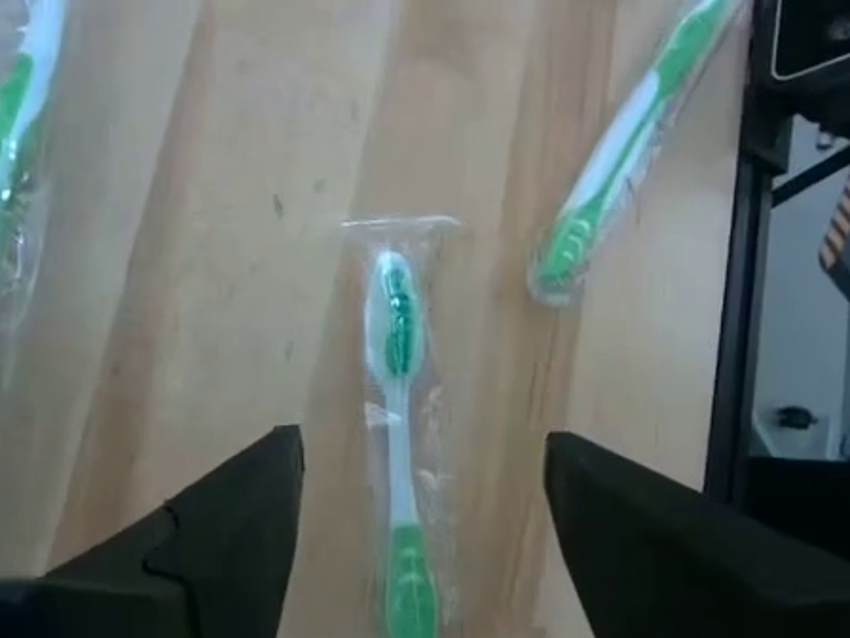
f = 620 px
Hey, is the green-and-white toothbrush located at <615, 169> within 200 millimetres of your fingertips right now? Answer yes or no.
Yes
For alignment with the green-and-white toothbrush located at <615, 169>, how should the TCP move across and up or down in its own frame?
66 millimetres right, then 43 millimetres up
